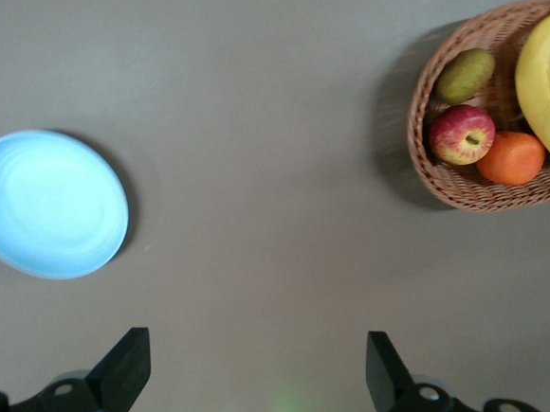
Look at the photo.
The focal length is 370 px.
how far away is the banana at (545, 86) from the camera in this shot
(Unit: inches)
around 16.5 in
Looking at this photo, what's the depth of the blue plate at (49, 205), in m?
around 0.496 m
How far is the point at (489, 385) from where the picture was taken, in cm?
around 65.3 cm
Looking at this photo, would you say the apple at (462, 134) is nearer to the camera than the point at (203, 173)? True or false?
true
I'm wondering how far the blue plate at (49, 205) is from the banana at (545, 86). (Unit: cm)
around 63.6 cm
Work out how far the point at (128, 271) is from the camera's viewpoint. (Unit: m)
around 0.538 m
